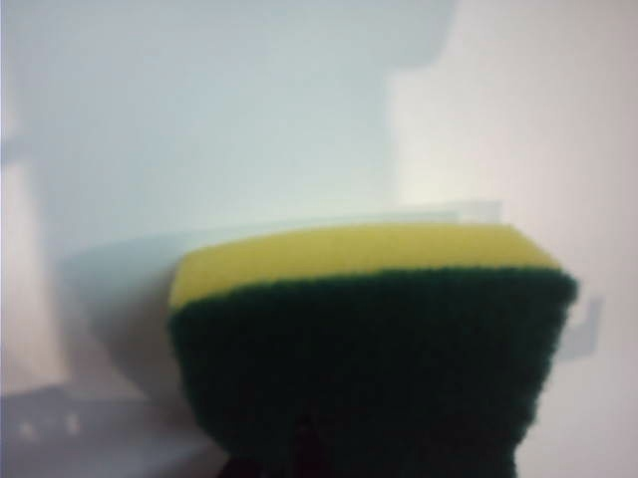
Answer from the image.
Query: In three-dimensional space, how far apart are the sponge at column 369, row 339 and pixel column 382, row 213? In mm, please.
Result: 26
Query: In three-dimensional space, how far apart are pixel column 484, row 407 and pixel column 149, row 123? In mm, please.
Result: 88
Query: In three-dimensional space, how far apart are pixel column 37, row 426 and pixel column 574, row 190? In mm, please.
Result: 125
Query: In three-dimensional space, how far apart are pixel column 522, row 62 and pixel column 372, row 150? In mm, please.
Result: 39
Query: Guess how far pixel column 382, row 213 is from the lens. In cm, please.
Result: 9.6
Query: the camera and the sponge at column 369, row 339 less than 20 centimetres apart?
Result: Yes
